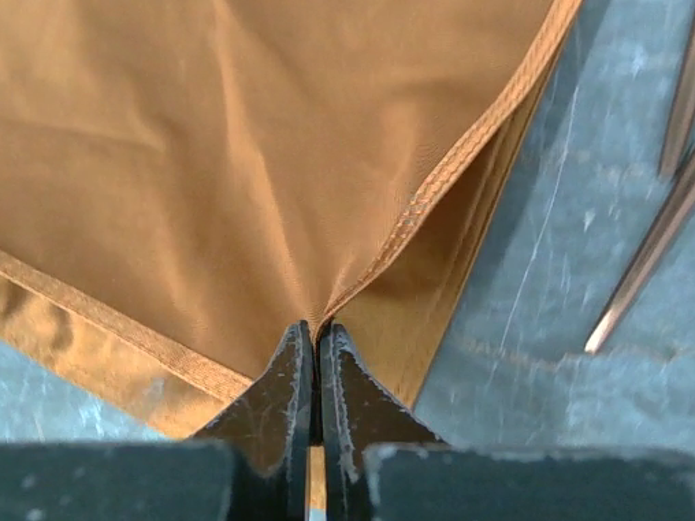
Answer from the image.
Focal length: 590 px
For the spot at (647, 306) versus the spot at (130, 49), closer to the camera is the spot at (647, 306).
Between the spot at (80, 220) and the spot at (536, 0), the one that comes first in depth is the spot at (536, 0).
Between the spot at (6, 345) and the spot at (259, 334), the one that lies farther from the camera is the spot at (6, 345).
